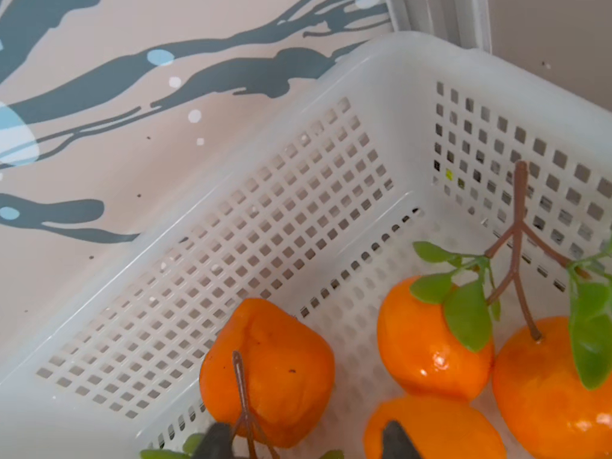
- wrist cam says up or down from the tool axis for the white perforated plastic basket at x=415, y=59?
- Up
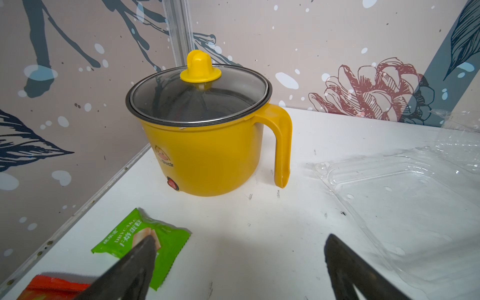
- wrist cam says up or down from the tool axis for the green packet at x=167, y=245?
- Down
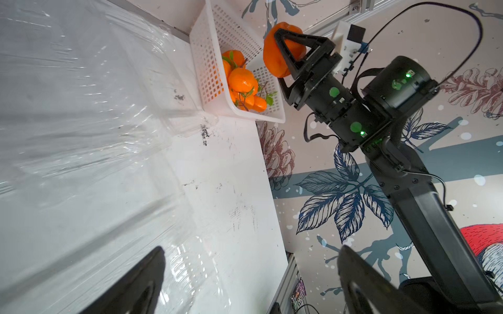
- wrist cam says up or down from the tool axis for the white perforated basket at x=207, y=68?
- Up
